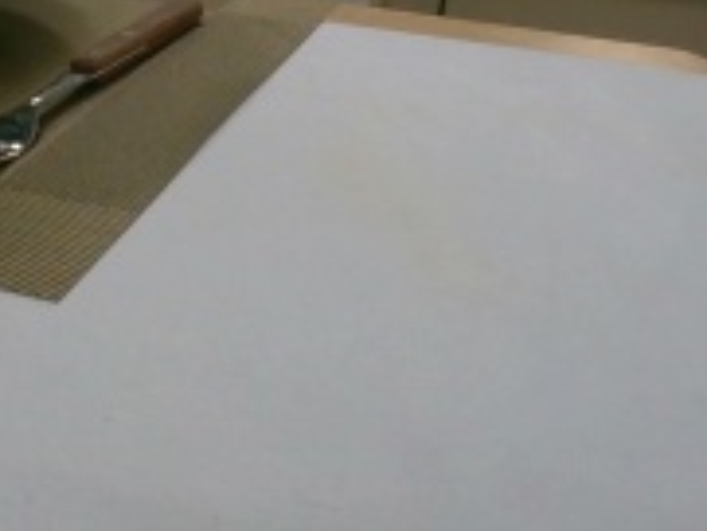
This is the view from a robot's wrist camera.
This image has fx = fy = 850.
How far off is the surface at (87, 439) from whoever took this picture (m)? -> The depth is 0.183 m.
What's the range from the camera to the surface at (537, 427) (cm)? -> Maybe 19.9 cm.
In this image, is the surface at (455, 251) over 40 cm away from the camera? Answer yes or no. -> no
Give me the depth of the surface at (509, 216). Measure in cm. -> Roughly 28.3 cm.
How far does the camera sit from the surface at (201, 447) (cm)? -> 18.4 cm or so.
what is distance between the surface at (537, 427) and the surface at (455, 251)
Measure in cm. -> 7.6 cm
